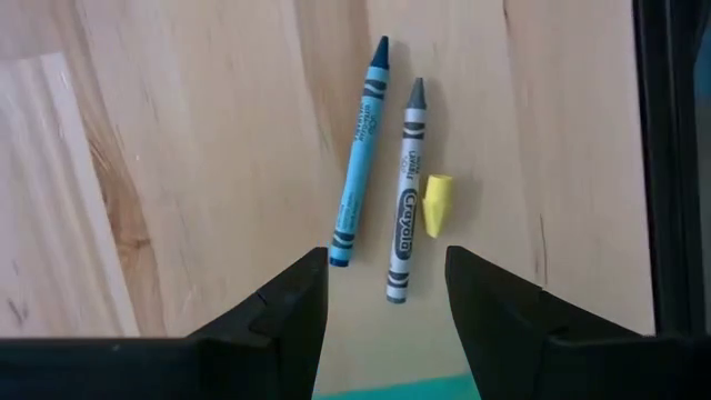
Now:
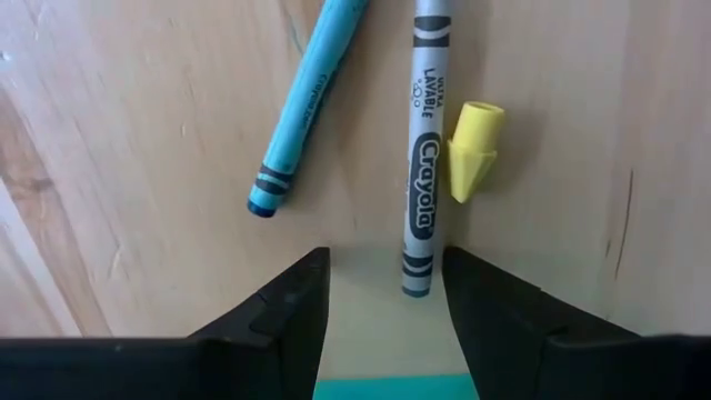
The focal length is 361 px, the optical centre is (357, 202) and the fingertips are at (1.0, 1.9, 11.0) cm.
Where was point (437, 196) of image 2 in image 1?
[414, 230]
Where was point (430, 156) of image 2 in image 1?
[410, 203]
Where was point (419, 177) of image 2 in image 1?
[403, 216]
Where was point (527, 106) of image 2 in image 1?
[469, 177]
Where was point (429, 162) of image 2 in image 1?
[409, 207]
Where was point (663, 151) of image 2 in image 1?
[556, 201]
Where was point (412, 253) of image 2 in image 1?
[395, 270]
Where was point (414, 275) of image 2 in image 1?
[396, 286]
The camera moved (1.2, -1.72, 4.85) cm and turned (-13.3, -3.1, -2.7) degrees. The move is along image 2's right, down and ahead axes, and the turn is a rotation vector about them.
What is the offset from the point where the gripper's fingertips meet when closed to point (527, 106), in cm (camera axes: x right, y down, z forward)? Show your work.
Match in image 1: (469, 177)
Lens distortion: small
With the camera's turn undone = (469, 177) rotated by (13.3, 3.1, 2.7) degrees = (499, 95)
Parallax in x = 499 - 527 = -28 px
Pixels from centre = 499 - 357 = 142 px
Depth = (focal length × move right - pixels from centre × move ahead) / parallax = (361 × 1.2 - 142 × 4.85) / (-28) = (433.2 - 688.7) / (-28) = -255.5 / (-28) = 9.1 cm
Right of the camera = (x - centre x) × depth / focal length = (527 - 357) × 9.1 / 361 = 4.3 cm
Down from the camera = (y - centre y) × depth / focal length = (106 - 202) × 9.1 / 361 = -2.4 cm
Offset = (right, down, depth) - fingertips = (4.3, -2.4, 9.1) - (1.0, 1.9, 11.0) = (3.3, -4.3, -1.9) cm
If I closed now, would that point be between the fingertips? no
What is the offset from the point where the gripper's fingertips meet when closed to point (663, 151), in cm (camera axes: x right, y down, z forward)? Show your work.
Match in image 1: (556, 201)
Lens distortion: small
With the camera's turn undone = (556, 201) rotated by (13.3, 3.1, 2.7) degrees = (590, 125)
Parallax in x = 590 - 663 = -73 px
Pixels from centre = 590 - 357 = 233 px
Depth = (focal length × move right - pixels from centre × move ahead) / parallax = (361 × 1.2 - 233 × 4.85) / (-73) = (433.2 - 1130.05) / (-73) = -696.85 / (-73) = 9.5 cm
Right of the camera = (x - centre x) × depth / focal length = (663 - 357) × 9.5 / 361 = 8.1 cm
Down from the camera = (y - centre y) × depth / focal length = (151 - 202) × 9.5 / 361 = -1.3 cm
Offset = (right, down, depth) - fingertips = (8.1, -1.3, 9.5) - (1.0, 1.9, 11.0) = (7.1, -3.2, -1.5) cm
If I closed now, would that point be between the fingertips? no
